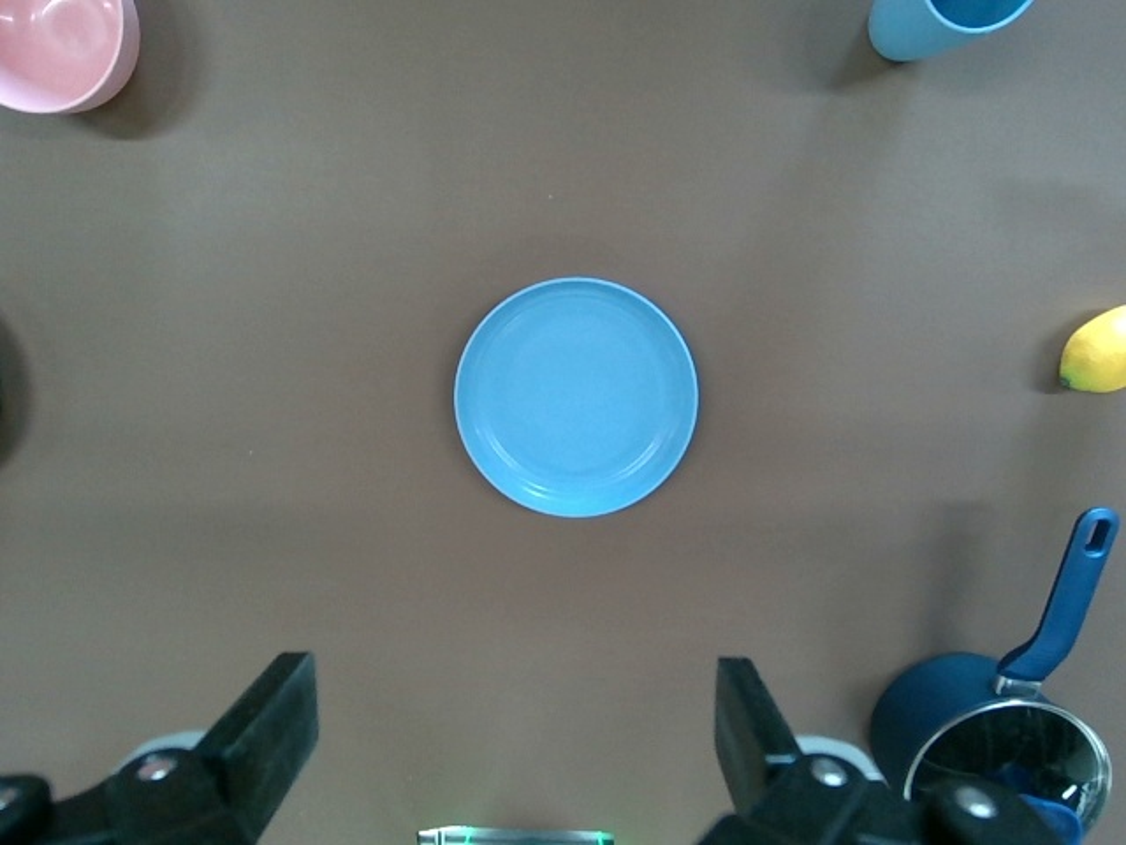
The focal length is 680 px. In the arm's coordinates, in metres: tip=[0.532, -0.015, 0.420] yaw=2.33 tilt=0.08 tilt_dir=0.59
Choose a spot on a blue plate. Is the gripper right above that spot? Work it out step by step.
Blue plate: pixel (577, 398)
Spot straight below the gripper: (556, 398)
Offset right in the picture ≈ 0.018 m
Offset up in the picture ≈ 0.000 m
Picture right, in the arm's axes = (cos(yaw), sin(yaw)) = (cos(2.33), sin(2.33)) = (-0.688, 0.725)
Picture up, in the arm's axes = (-sin(yaw), cos(yaw)) = (-0.725, -0.688)
Move = offset right · picture right + offset up · picture up = 0.018 · (-0.688, 0.725) + 0.000 · (-0.725, -0.688) = (-0.012, 0.013) m
Target = tip + move = (0.532, -0.015) + (-0.012, 0.013) = (0.520, -0.002) m
Distance to move = √((-0.012)² + 0.013²) = 0.018 m
Lined up (within 0.02 m)? 0.018 < 0.02, so yes
